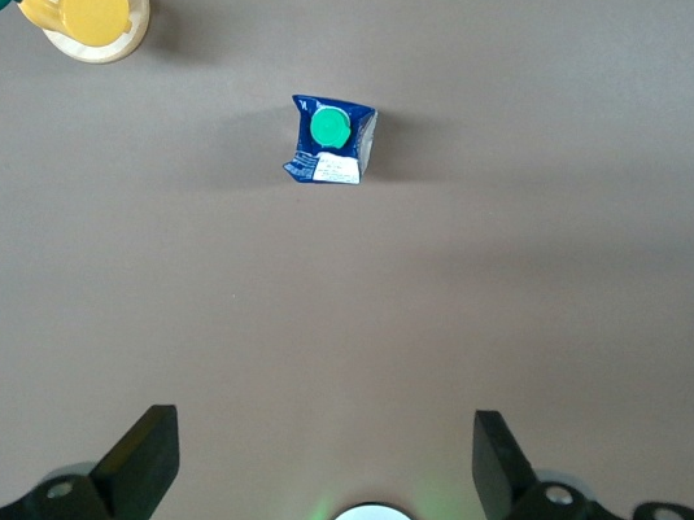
From where the picture was taken, the point at (461, 419) is about 70 cm away.
The scene depth at the point at (107, 282) is 67 cm.
The range from the camera to the point at (335, 208) is 63 cm.
